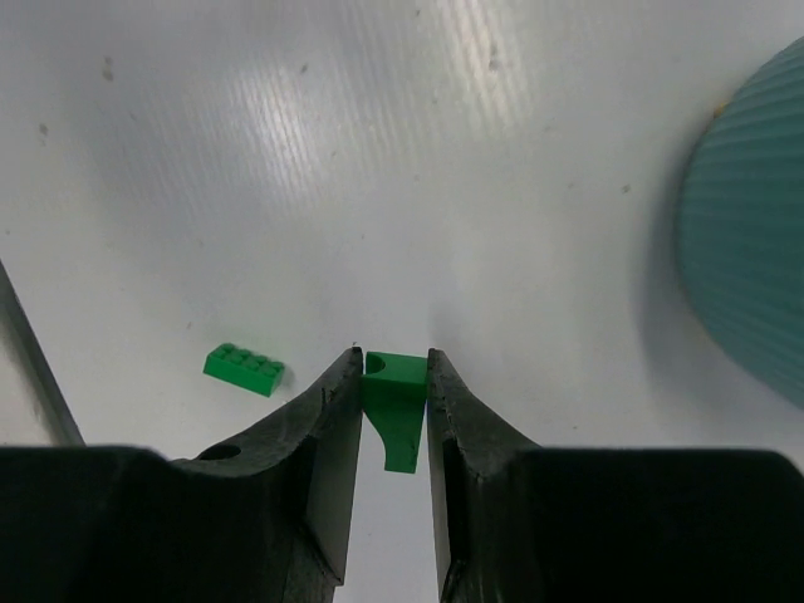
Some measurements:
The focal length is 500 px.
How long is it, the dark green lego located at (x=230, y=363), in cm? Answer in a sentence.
The true length of the dark green lego located at (x=230, y=363), not its pixel size, is 3.3 cm.
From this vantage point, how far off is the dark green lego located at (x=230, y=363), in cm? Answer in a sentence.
The distance between the lens and the dark green lego located at (x=230, y=363) is 21.8 cm.
